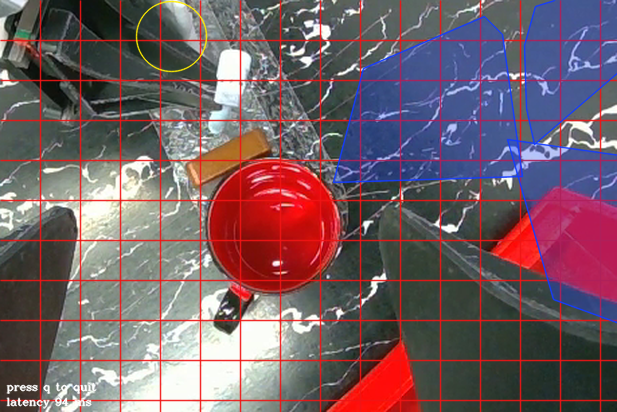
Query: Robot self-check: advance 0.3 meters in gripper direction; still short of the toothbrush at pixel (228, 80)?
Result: No
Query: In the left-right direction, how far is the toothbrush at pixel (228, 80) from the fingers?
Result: Compared with the fingertips, the toothbrush at pixel (228, 80) sits off to the side by 0.002 meters to the left.
